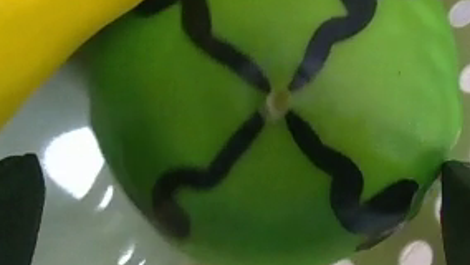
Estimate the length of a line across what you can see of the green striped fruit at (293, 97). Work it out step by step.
True size ≈ 6.7 cm
Endpoints: (136, 203), (439, 0)
Size in the image = √((439 - 136)² + (203 - 0)²) = 365 px
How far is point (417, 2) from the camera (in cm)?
13.0
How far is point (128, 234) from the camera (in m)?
0.207
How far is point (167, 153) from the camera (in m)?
0.123
